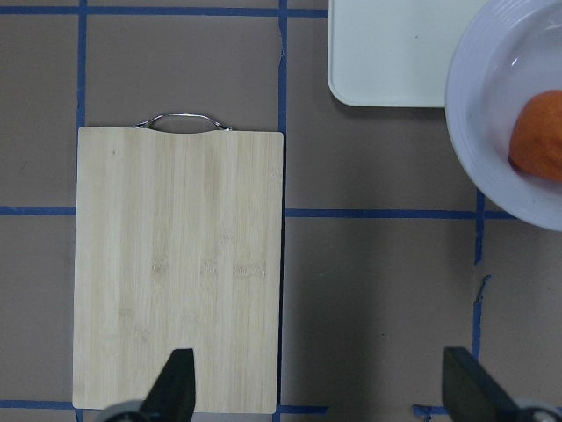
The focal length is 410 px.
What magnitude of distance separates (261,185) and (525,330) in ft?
1.20

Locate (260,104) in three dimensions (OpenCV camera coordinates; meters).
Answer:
(-0.029, -0.127, 0.487)

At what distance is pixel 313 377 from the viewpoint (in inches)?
19.42

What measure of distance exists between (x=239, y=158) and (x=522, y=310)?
388mm

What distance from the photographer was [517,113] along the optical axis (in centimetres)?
37.5

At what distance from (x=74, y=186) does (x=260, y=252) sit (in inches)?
9.33

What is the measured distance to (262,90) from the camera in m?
0.49

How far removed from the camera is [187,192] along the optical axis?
48.1 centimetres

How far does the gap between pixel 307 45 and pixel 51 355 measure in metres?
0.48

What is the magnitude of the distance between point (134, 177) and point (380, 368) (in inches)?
14.74

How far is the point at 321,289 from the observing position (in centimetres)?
49.2

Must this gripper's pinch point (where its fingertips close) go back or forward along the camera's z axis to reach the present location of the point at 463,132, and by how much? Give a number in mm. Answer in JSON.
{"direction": "forward", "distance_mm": 194}

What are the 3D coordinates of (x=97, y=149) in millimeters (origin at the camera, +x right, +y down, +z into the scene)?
(-222, -72, 479)

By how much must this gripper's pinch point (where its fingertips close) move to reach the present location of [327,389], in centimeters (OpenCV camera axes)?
(4.1, 15.9, 33.3)

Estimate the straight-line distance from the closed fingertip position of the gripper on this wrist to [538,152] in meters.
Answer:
0.29

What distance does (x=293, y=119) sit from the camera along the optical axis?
48.7 cm

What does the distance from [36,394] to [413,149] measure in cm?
54.6

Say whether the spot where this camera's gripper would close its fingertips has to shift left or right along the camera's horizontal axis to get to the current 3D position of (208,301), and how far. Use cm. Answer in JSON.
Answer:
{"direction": "left", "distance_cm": 10.3}

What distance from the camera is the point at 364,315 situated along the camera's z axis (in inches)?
19.38

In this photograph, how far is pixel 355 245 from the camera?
19.33 inches

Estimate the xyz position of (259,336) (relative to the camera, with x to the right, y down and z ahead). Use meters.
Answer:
(-0.030, 0.151, 0.486)

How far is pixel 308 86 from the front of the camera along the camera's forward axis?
487 millimetres
